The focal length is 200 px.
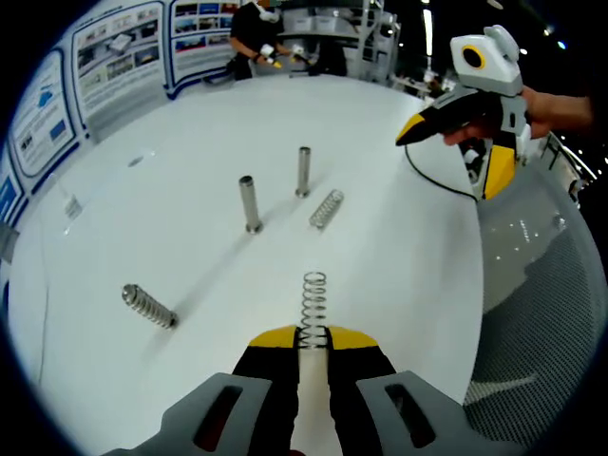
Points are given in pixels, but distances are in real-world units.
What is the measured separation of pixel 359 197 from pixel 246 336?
0.190 metres

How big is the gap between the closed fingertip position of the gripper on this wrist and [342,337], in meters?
0.029

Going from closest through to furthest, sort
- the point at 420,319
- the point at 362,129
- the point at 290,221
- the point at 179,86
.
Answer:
the point at 420,319 → the point at 290,221 → the point at 362,129 → the point at 179,86

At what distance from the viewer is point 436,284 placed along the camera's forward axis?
163mm

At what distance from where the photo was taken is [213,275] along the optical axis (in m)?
0.156

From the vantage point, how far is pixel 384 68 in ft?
6.959

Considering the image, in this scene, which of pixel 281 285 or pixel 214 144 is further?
pixel 214 144

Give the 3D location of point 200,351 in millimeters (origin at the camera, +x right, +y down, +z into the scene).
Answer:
(-78, 88, 114)

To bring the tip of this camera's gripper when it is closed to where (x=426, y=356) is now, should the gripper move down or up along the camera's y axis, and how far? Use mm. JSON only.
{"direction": "down", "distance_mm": 41}

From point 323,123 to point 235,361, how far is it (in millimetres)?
438

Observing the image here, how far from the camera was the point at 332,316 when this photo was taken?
14.2 centimetres

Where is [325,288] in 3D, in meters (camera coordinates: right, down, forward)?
(0.014, 0.045, 0.158)

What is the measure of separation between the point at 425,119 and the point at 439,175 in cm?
15.6

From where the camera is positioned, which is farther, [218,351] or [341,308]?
[341,308]

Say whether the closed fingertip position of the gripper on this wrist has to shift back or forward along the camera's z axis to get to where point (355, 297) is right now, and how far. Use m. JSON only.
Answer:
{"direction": "forward", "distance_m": 0.038}

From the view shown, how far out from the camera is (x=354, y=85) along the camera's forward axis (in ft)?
2.959

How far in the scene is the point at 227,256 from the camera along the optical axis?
170mm

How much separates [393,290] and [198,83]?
2.503 m

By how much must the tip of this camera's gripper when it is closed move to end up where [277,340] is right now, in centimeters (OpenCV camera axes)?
(-1.8, -0.7, -3.0)

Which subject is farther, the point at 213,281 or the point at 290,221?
the point at 290,221

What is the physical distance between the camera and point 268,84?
0.769 m

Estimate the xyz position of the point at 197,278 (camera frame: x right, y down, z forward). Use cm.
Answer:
(-9.5, 4.0, 15.2)

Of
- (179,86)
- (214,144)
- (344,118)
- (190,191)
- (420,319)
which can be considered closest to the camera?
(420,319)

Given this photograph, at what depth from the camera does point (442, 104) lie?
0.162 meters

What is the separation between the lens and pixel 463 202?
0.832 ft

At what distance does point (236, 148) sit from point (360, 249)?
0.253m

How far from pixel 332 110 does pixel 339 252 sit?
452 mm
